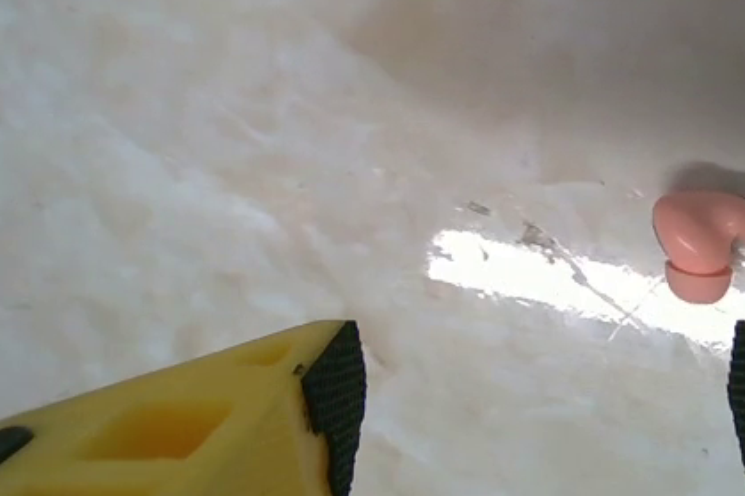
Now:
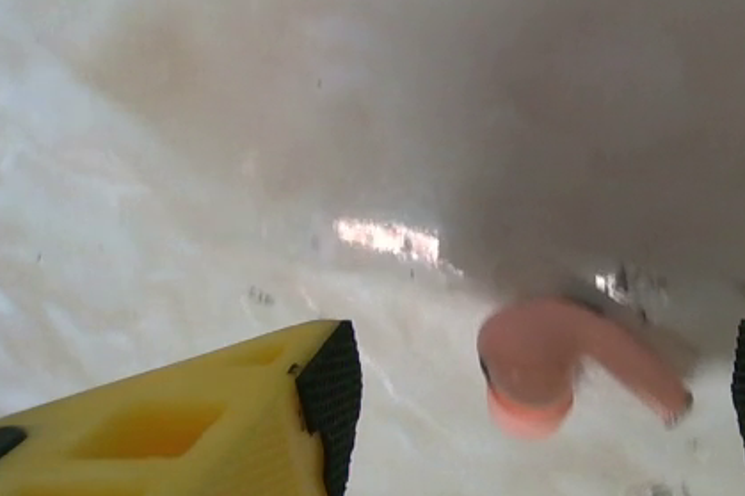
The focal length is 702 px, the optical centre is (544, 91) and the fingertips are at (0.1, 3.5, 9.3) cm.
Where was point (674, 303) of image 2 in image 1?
out of view
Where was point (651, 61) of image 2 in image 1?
out of view
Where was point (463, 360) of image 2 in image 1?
[641, 249]
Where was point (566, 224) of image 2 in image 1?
[725, 133]
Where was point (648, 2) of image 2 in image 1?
out of view
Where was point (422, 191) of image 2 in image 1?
[611, 114]
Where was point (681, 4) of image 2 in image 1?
out of view
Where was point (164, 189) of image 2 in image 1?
[406, 125]
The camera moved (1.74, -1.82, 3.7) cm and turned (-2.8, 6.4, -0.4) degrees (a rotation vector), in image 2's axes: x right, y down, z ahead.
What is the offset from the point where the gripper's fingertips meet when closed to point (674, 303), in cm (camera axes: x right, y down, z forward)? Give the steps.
Match in image 1: out of view, so can't triangulate
Depth by eye ≈ 10.6 cm
Right of the camera = (x - centre x) * depth / focal length = (674 - 544) * 10.6 / 702 = 2.0 cm
Down from the camera = (y - centre y) * depth / focal length = (303 - 91) * 10.6 / 702 = 3.2 cm
From the fingertips = (right, down, depth) - fingertips = (2.0, 3.2, 10.6) - (0.1, 3.5, 9.3) = (1.9, -0.3, 1.3) cm
Between the fingers? maybe
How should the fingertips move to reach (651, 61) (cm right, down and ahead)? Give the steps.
Match in image 1: out of view, so can't triangulate
Depth by eye ≈ 9.9 cm
Right of the camera = (x - centre x) * depth / focal length = (651 - 544) * 9.9 / 702 = 1.5 cm
Down from the camera = (y - centre y) * depth / focal length = (61 - 91) * 9.9 / 702 = -0.4 cm
From the fingertips = (right, down, depth) - fingertips = (1.5, -0.4, 9.9) - (0.1, 3.5, 9.3) = (1.4, -3.9, 0.6) cm
Between the fingers? no
